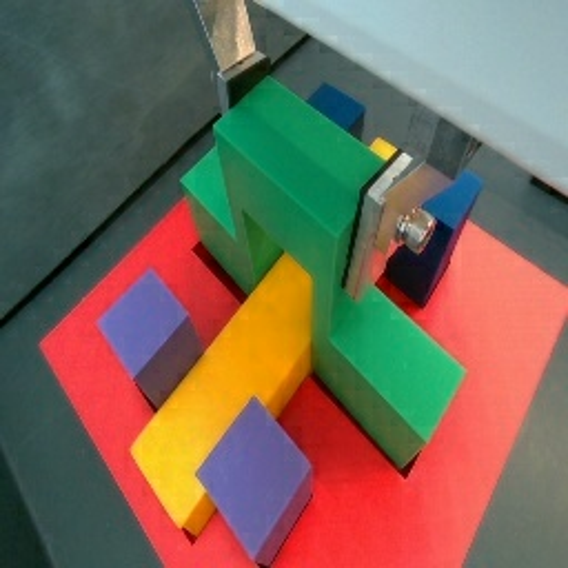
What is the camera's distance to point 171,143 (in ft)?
1.128

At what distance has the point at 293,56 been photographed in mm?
411

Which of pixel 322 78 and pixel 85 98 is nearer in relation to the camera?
pixel 85 98

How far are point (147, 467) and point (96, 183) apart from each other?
0.232 metres

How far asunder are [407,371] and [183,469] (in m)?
0.103

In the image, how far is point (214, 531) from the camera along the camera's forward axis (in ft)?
0.548

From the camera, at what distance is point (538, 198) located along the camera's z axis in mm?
299

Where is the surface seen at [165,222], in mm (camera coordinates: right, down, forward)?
(-79, -34, 245)

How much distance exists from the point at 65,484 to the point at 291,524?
16.9cm

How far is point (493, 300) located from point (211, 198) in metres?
0.171

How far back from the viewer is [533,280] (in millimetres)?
207

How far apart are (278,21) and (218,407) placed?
1.173 ft

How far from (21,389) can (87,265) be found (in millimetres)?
89

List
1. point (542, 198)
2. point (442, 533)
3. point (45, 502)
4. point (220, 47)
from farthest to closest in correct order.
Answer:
point (542, 198) > point (45, 502) > point (442, 533) > point (220, 47)

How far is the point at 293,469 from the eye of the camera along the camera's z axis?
0.403 feet

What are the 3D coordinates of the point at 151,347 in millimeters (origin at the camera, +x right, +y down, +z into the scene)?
(-53, 19, 147)

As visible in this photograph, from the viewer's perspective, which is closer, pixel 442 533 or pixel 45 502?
pixel 442 533

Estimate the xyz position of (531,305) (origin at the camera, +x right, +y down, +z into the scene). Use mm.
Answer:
(148, 8, 201)

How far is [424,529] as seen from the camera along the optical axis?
6.28 inches

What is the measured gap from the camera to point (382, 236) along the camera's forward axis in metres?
0.114

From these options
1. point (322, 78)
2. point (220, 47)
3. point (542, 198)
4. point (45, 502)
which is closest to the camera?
point (220, 47)

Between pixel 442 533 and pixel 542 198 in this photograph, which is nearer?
pixel 442 533

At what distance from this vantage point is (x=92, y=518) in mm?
220
